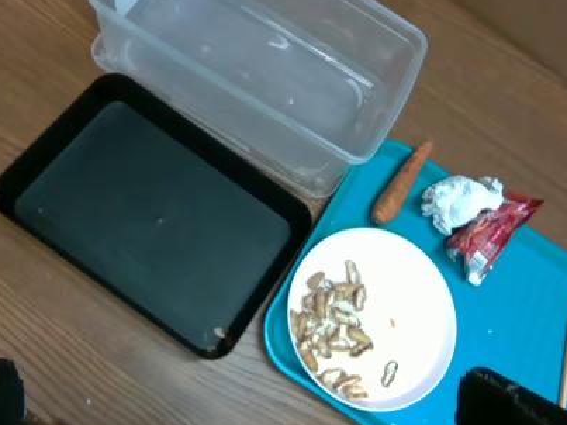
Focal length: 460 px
Input: Are my fingertips within 0.25 m of the orange carrot stick located at (x=389, y=206)?
Output: no
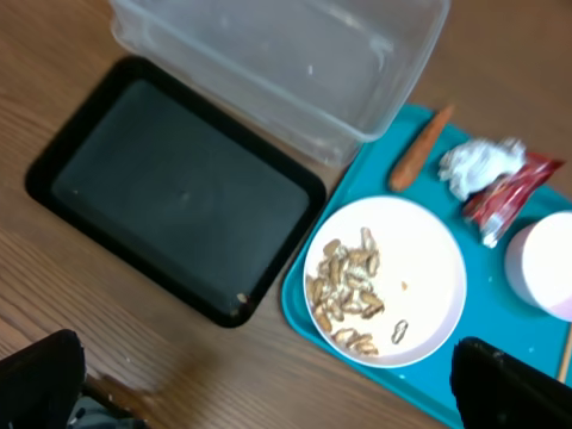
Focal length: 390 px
Input: Are my fingertips within 1 m of the red shiny snack wrapper located at (x=495, y=206)?
Output: yes
